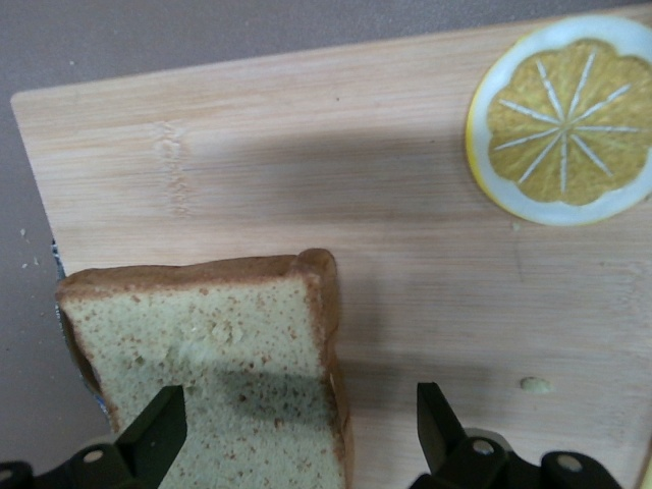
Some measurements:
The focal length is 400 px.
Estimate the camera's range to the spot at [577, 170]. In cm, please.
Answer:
11.6 centimetres
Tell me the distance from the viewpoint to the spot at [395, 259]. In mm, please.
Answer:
141 millimetres
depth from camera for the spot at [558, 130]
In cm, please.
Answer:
11.4 centimetres
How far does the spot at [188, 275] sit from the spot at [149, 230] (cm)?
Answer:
2.9 centimetres
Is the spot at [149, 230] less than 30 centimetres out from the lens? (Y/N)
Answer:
Y
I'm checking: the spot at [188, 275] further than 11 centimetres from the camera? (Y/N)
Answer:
Y
